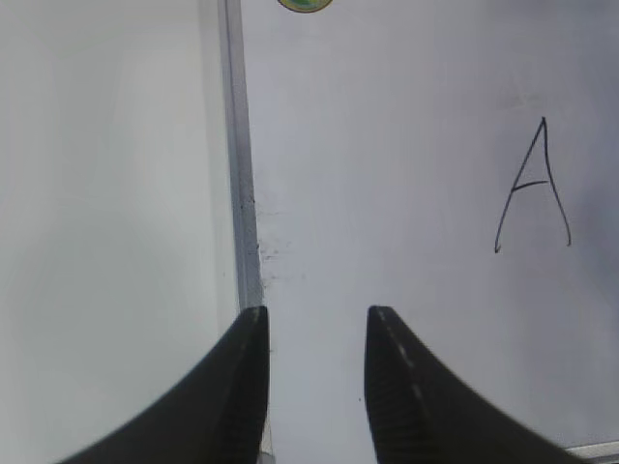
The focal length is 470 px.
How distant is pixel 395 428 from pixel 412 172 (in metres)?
0.298

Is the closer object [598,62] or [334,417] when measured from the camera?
[334,417]

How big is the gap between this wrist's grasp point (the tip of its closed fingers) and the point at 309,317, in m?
0.238

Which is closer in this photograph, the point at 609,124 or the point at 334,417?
the point at 334,417

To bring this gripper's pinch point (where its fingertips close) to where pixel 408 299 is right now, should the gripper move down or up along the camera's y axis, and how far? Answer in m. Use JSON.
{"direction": "down", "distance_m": 0.028}

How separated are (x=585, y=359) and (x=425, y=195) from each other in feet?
0.585

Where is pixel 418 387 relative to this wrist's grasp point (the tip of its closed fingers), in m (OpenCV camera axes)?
(0.016, -0.006, -0.039)

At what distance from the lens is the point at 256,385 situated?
9.6cm

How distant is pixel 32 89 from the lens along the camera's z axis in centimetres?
35.0

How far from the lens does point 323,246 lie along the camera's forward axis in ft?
1.180

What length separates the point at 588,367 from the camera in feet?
1.225

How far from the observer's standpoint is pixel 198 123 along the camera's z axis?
36.0cm

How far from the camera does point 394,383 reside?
0.297ft

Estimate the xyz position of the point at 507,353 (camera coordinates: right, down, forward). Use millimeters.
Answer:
(151, 105, 368)

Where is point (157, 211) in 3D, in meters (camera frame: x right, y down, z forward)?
(-0.112, -0.004, 0.352)

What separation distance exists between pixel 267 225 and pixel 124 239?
104 mm

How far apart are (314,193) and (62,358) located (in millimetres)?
214

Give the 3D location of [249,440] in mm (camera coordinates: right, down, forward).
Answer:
(-11, 42, 89)

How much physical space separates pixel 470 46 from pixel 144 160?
27.0 centimetres

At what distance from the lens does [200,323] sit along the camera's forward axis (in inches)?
13.70

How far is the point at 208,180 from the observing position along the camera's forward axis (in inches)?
14.05

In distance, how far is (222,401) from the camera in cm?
7.6

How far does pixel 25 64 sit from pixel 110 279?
0.557 ft

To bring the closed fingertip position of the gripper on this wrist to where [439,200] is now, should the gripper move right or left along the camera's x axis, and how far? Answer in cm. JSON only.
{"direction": "right", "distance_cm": 9.9}
